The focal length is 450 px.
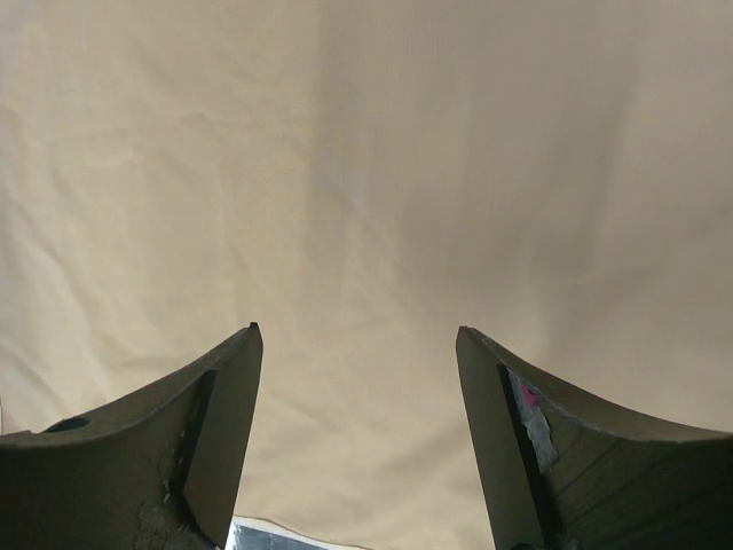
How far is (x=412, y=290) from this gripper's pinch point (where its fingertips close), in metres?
0.067

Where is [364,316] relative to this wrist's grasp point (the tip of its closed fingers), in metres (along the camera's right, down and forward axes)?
(0.002, -0.001, 0.073)

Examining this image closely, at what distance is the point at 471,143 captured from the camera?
187 mm

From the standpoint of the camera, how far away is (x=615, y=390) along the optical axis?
187 millimetres

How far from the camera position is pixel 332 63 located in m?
0.201

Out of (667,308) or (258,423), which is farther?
(258,423)

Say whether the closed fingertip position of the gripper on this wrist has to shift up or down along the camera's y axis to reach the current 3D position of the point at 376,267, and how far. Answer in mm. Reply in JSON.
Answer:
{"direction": "up", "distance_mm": 25}

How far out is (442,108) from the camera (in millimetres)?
188

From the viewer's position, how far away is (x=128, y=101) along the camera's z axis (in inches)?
9.71

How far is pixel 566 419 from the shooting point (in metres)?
0.075

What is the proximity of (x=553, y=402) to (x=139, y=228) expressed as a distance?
0.825 feet

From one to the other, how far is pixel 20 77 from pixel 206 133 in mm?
144

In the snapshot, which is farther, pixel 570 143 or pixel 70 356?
pixel 70 356

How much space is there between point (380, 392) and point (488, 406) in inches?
4.67

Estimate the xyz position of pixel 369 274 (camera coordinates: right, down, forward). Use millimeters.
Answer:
(2, -1, 216)

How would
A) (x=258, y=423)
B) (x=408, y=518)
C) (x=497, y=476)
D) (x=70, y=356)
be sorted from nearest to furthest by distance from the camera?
(x=497, y=476)
(x=408, y=518)
(x=258, y=423)
(x=70, y=356)

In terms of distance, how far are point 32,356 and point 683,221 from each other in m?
0.407

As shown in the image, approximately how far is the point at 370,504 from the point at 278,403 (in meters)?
0.075

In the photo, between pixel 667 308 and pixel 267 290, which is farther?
pixel 267 290

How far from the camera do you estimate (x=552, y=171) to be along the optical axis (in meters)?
0.178

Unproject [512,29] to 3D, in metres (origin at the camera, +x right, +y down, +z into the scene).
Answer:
(0.058, -0.096, 0.173)

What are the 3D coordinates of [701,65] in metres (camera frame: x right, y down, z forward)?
(0.117, -0.073, 0.154)

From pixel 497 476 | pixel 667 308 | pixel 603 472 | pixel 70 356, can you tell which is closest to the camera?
pixel 603 472

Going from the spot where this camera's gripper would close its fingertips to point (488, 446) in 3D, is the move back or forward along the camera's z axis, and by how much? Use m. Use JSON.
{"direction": "back", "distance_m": 0.034}

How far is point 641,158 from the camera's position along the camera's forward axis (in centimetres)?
16.6

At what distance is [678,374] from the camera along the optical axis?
0.580 ft

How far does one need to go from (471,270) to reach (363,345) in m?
0.066
